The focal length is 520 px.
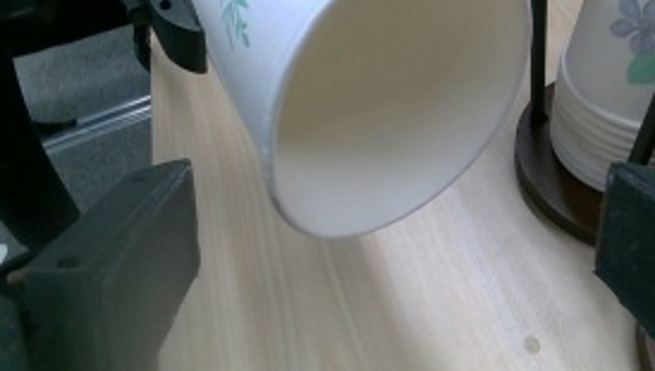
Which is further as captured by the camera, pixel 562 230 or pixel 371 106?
pixel 562 230

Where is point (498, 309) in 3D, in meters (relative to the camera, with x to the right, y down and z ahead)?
(0.070, 0.051, 0.212)

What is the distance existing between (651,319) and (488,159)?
18.0 centimetres

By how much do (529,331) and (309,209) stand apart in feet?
0.43

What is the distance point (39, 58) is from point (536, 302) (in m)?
1.81

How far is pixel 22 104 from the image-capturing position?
434 mm

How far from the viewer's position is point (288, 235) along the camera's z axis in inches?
10.10

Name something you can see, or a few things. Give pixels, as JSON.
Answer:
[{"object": "white paper cup", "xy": [359, 58]}]

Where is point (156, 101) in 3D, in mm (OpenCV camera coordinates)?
(-111, -55, 343)

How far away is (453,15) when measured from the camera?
0.11 metres

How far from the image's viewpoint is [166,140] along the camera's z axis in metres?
0.32

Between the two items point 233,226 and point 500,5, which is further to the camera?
point 233,226

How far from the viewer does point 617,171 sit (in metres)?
0.09

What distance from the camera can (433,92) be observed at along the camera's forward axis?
0.13 m

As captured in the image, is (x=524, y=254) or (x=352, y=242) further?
(x=352, y=242)

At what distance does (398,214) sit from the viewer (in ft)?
0.43

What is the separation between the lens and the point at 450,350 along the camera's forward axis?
20.7 centimetres

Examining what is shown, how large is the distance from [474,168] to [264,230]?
0.11 meters
